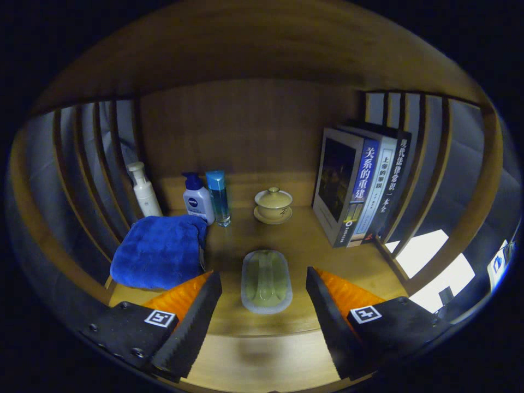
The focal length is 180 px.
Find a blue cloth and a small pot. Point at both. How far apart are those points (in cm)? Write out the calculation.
Blue cloth: at (157, 254), depth ≈ 24.7 cm
Small pot: at (273, 200), depth ≈ 38.9 cm
Offset in the image plane ≈ 22.4 cm
Depth offset = 38.9 - 24.7 = 14.2 cm
Distance = √(offset in the image plane² + depth offset²) = √(22.4² + 14.2²) = 26.5 cm
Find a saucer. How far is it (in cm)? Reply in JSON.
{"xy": [261, 219], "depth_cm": 41.4}
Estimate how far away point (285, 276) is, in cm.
25.3
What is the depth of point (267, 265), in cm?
24.2
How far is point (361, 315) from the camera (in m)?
0.06
